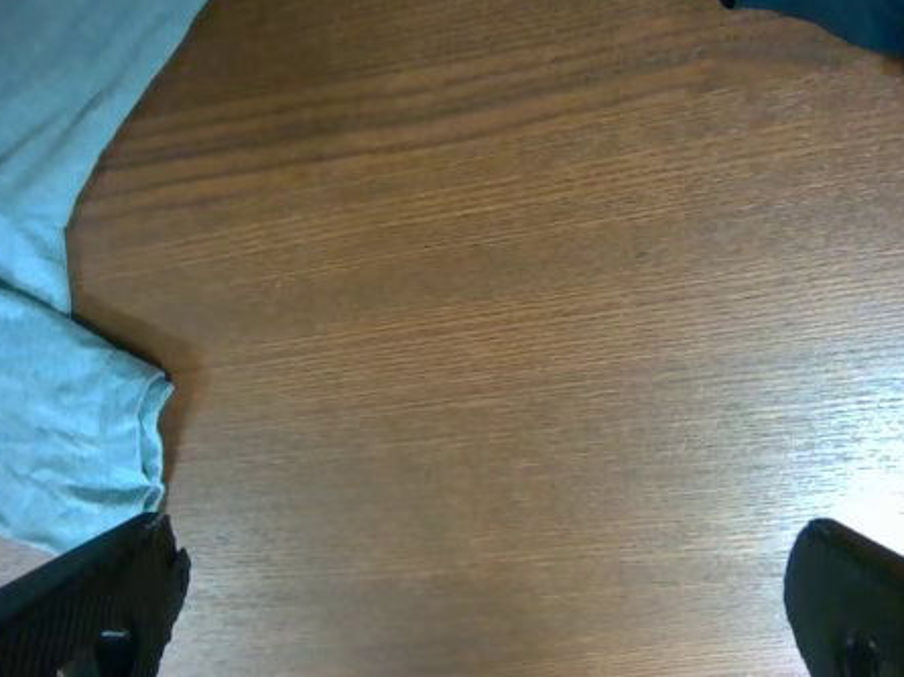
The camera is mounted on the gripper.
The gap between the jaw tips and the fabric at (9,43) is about 11.5 in.
